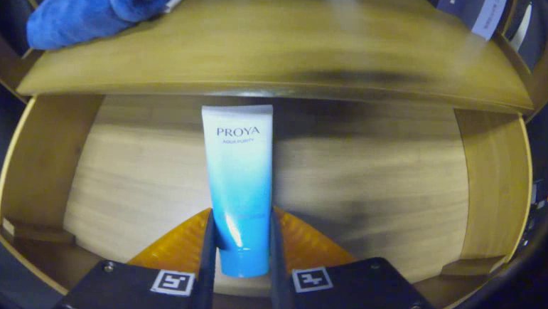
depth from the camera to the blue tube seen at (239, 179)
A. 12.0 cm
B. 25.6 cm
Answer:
A.
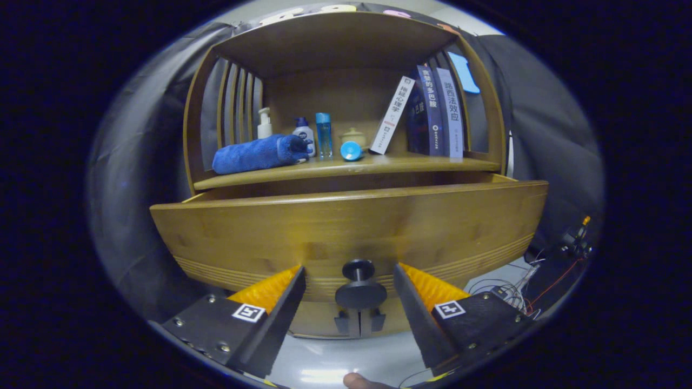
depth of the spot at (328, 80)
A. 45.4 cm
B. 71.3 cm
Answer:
A.
